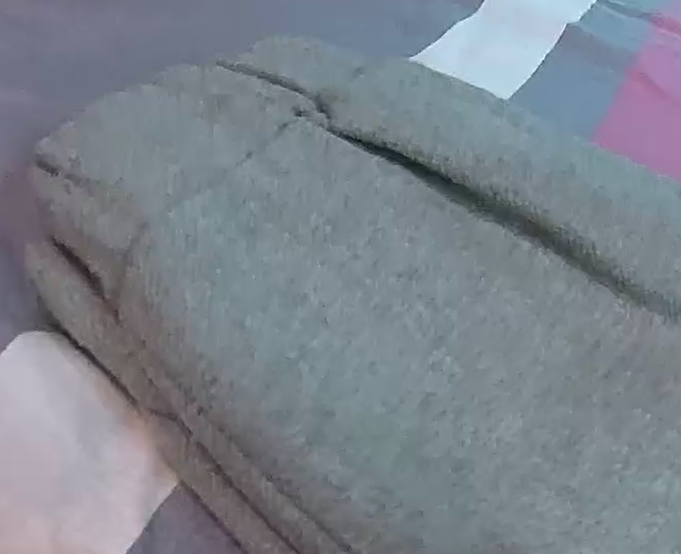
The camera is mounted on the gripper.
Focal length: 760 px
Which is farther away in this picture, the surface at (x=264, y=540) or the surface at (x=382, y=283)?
surface at (x=382, y=283)
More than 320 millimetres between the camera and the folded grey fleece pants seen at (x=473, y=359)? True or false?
False
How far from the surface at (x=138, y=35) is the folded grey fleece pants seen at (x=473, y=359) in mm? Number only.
235
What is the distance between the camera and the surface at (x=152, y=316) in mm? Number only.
154
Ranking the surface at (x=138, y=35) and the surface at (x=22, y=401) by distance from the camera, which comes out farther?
surface at (x=138, y=35)
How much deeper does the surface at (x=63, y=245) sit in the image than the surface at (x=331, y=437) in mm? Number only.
29
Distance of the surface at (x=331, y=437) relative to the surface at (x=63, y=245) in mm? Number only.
82
